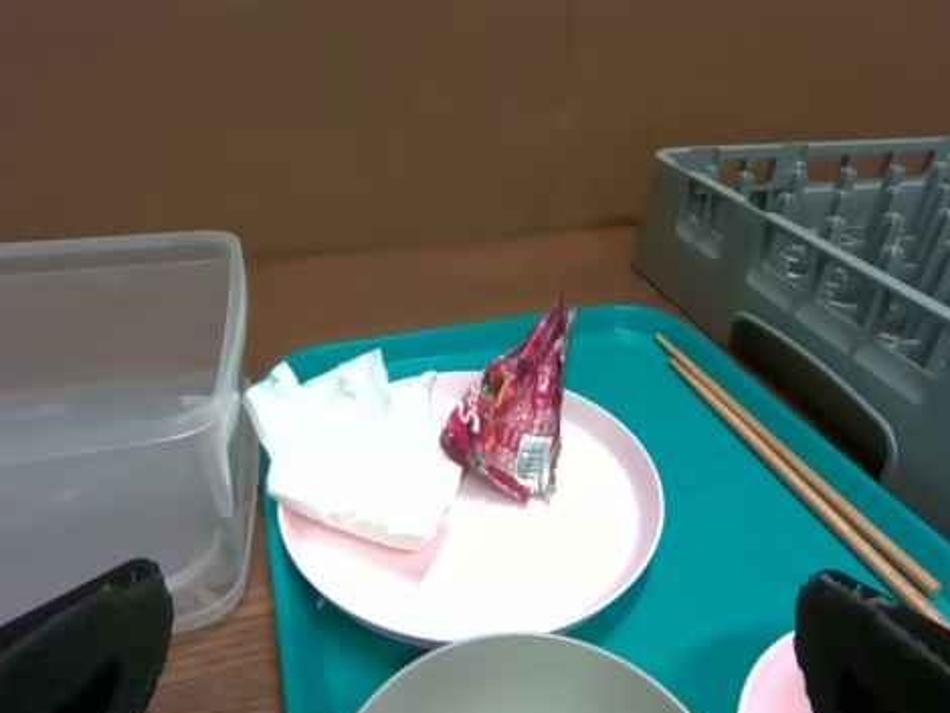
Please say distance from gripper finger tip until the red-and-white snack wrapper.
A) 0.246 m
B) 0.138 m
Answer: A) 0.246 m
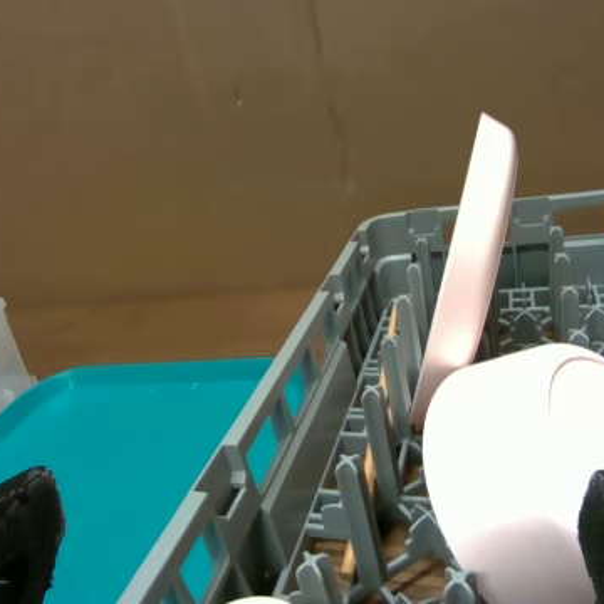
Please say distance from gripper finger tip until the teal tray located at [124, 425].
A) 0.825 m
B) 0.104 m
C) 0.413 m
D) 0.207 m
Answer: C) 0.413 m
